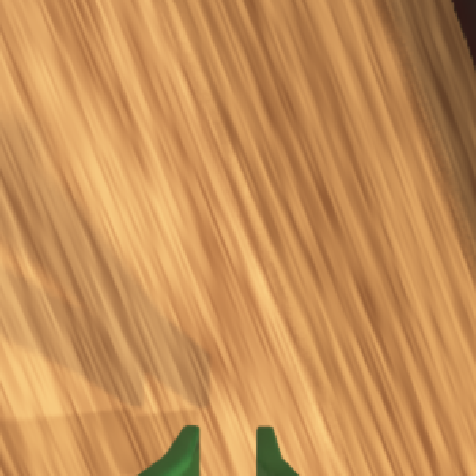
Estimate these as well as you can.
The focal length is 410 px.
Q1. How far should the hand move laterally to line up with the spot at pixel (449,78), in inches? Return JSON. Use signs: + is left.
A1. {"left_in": -3.6}

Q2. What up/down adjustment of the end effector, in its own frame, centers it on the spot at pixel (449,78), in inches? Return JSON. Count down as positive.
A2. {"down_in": -5.9}

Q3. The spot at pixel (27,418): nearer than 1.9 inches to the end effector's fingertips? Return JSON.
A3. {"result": false}

